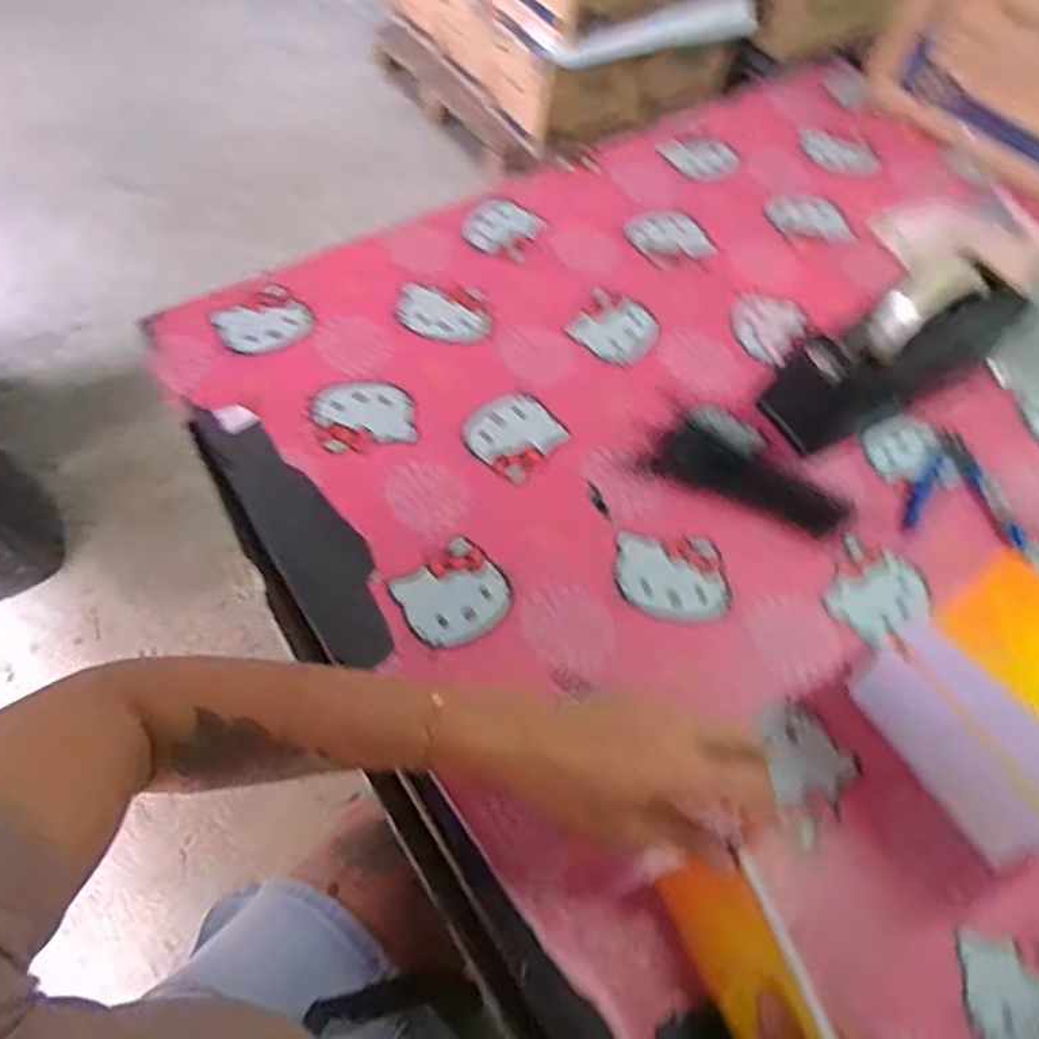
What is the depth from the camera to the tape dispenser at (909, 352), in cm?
62.9
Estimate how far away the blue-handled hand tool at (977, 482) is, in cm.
62.2
